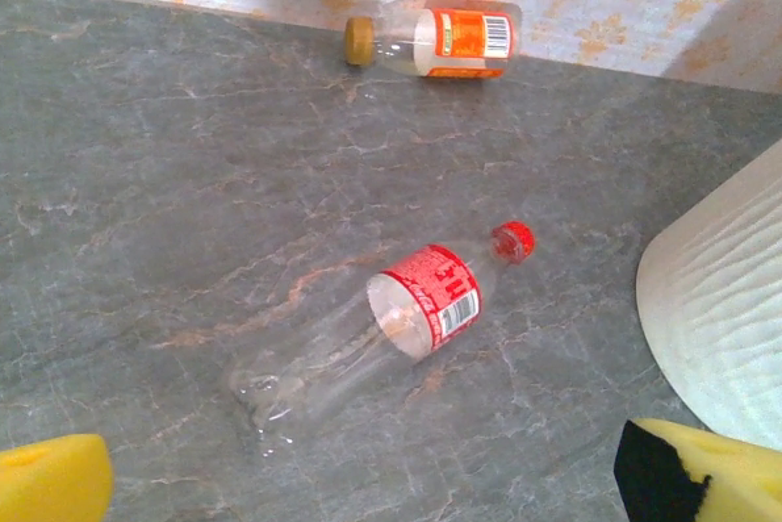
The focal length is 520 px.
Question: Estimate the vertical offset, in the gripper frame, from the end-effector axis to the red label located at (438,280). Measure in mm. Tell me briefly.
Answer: Go 82 millimetres down.

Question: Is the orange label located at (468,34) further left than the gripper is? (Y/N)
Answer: N

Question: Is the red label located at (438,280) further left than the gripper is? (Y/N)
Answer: N

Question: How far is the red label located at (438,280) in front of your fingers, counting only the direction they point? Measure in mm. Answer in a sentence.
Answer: The gripper's remaining advance to be level with the red label located at (438,280) is 215 millimetres.

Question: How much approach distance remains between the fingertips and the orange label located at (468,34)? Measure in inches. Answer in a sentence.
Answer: Moving straight along its axis, the tool tip reaches the level of the orange label located at (468,34) after 17.0 inches.

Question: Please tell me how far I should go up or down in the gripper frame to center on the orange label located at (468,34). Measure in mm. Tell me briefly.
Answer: The gripper should go 50 millimetres up.

